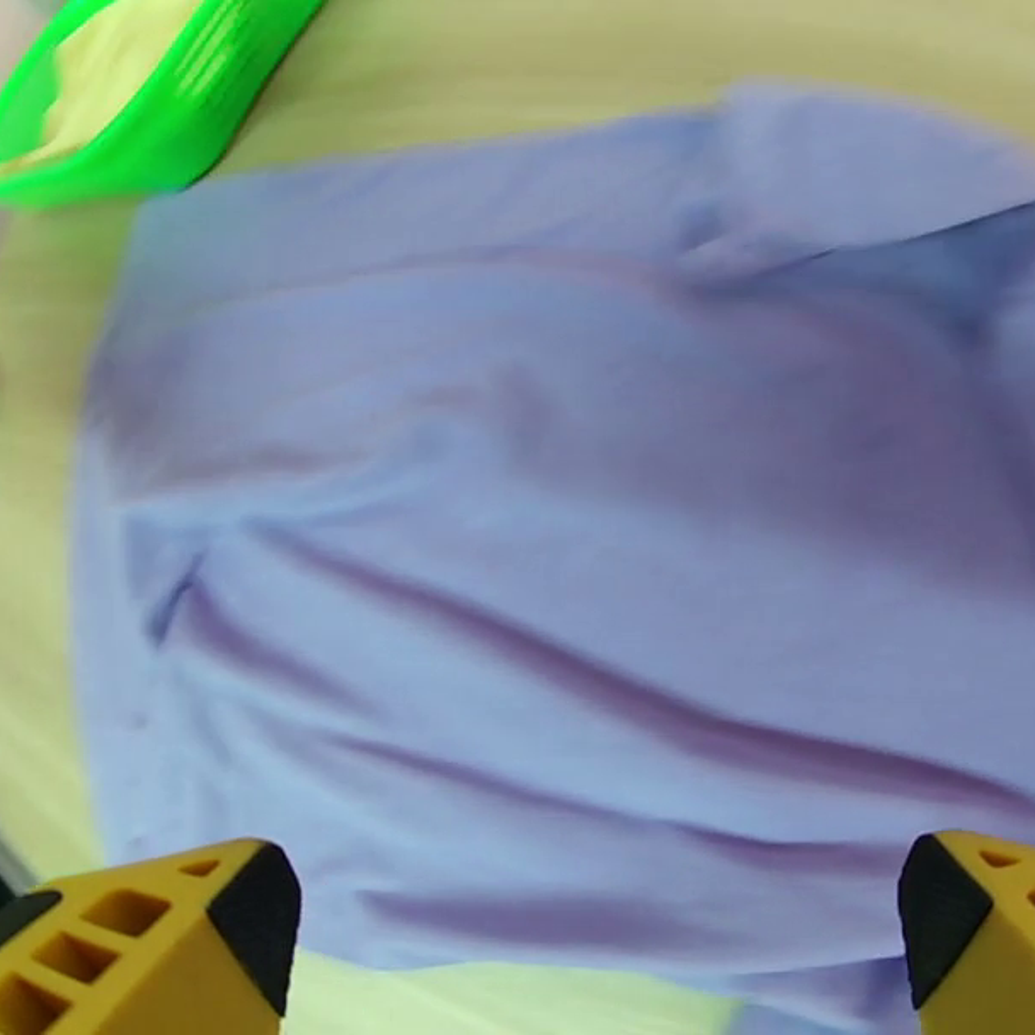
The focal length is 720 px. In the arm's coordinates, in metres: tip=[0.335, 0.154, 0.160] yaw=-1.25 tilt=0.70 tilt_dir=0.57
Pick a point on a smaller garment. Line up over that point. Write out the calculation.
Smaller garment: pixel (611, 530)
Spot straight below the gripper: (690, 765)
Offset right in the image ≈ -0.025 m
Offset up in the image ≈ 0.082 m
Image right, in the arm's axes = (cos(yaw), sin(yaw)) = (cos(-1.25), sin(-1.25)) = (0.315, -0.949)
Image up, in the arm's axes = (-sin(yaw), cos(yaw)) = (0.949, 0.315)
Move = offset right × image right + offset up × image up = -0.025 × (0.315, -0.949) + 0.082 × (0.949, 0.315) = (0.070, 0.050) m
New position = tip + move = (0.335, 0.154) + (0.070, 0.050) = (0.405, 0.204) m
Distance to move = √(0.070² + 0.050²) = 0.086 m
Already lined up (within 0.02 m)? 0.086 ≥ 0.02, so no
